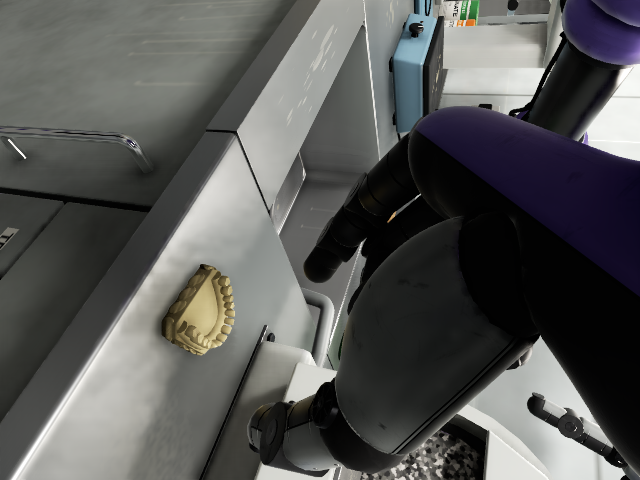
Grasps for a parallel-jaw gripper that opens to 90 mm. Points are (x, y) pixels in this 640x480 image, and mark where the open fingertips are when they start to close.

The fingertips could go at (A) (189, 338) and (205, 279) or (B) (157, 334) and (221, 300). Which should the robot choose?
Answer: B

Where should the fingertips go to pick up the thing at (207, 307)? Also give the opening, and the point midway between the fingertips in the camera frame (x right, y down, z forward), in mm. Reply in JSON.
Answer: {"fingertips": [[183, 362], [211, 257]], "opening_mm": 90, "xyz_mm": [-103, 58, 366]}

